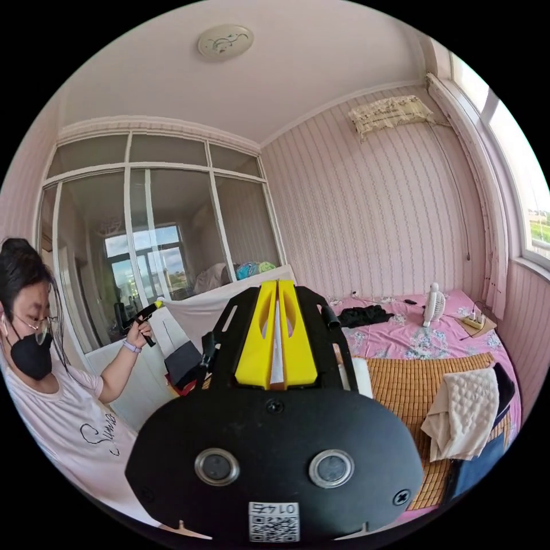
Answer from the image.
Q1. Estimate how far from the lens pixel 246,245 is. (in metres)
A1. 2.251 metres.

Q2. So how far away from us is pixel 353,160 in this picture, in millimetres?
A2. 1496 millimetres.

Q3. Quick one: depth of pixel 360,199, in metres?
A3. 1.634 metres.

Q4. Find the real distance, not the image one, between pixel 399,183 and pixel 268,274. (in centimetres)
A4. 200.7 centimetres.

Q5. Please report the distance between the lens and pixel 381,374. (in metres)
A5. 0.758 metres.

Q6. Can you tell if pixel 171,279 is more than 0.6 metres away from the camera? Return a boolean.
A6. True

